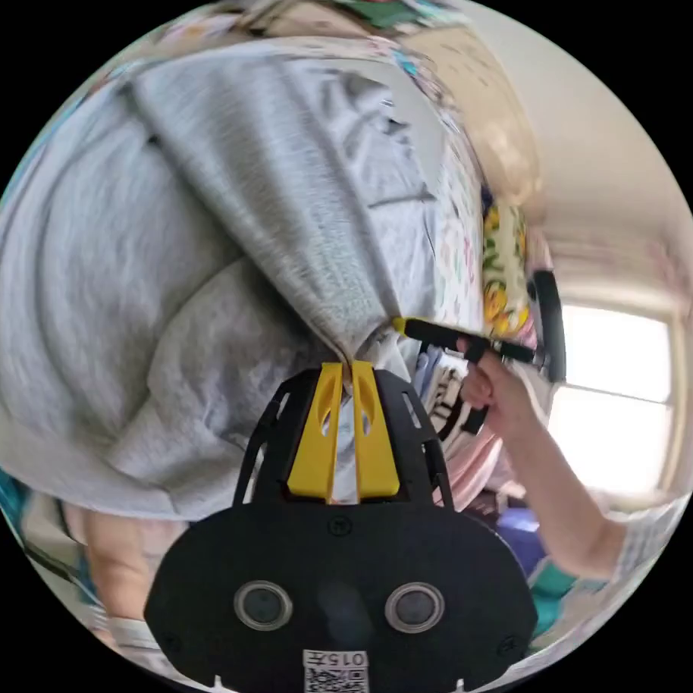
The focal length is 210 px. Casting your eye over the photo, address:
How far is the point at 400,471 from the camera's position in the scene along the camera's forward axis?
0.063m

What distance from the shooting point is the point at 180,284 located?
12.1 cm

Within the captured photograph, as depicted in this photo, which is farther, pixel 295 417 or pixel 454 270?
pixel 454 270

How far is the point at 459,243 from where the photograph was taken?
2.323 ft

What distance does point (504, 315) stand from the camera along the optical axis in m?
1.087

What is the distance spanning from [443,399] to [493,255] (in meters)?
1.215

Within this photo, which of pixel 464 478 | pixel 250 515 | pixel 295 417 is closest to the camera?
pixel 250 515

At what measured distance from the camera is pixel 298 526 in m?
0.042

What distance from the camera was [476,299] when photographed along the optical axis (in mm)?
969

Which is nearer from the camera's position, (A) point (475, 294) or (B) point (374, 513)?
(B) point (374, 513)

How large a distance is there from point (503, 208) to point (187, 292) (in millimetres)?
1911

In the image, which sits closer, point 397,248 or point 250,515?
point 250,515

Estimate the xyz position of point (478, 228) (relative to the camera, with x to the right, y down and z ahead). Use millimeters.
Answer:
(809, -735, 1050)

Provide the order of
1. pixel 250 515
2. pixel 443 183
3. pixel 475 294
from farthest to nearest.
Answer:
pixel 475 294 > pixel 443 183 > pixel 250 515

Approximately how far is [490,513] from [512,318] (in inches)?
43.54

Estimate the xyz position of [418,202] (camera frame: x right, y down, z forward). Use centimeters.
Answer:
(18.0, -36.4, 44.8)

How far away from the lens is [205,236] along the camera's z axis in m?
0.129

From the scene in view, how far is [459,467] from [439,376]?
0.648 ft

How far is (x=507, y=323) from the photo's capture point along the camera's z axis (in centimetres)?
113.4

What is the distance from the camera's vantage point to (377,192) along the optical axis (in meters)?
0.328

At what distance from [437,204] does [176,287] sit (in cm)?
70.1

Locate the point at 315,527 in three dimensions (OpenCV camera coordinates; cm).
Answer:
(-0.8, 4.6, 4.2)

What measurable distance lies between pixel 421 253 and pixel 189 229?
1.545 feet
